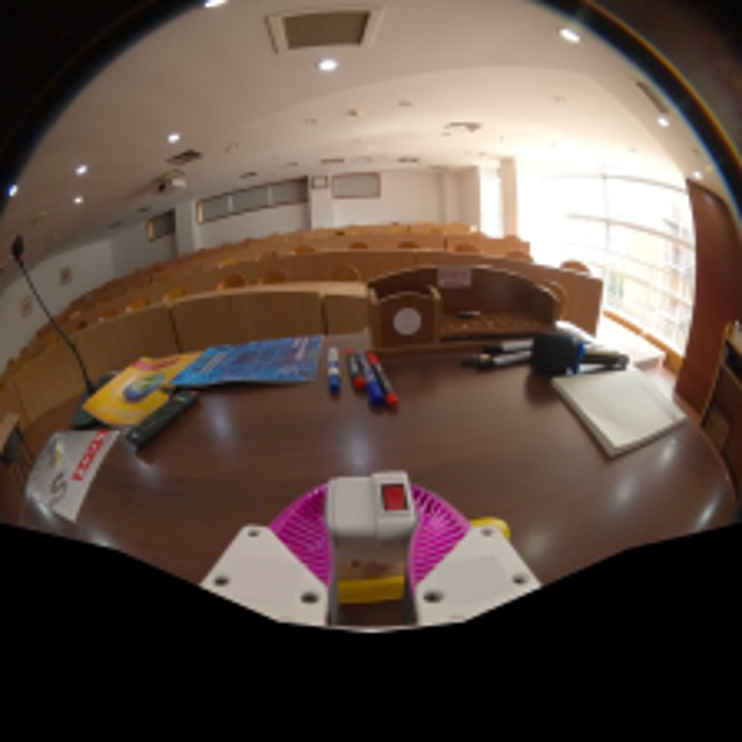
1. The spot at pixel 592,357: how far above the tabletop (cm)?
2.9 centimetres.
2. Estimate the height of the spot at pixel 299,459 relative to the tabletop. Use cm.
0.0 centimetres.
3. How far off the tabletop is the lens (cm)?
22.5 centimetres.
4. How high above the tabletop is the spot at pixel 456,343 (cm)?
1.7 centimetres.
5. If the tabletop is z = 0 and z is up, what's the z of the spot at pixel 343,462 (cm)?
0.0 centimetres.
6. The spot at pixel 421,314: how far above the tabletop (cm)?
7.4 centimetres.
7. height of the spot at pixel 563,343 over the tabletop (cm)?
5.9 centimetres.
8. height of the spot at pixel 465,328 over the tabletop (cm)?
3.8 centimetres.
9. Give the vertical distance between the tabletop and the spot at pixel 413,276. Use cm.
12.6 centimetres.
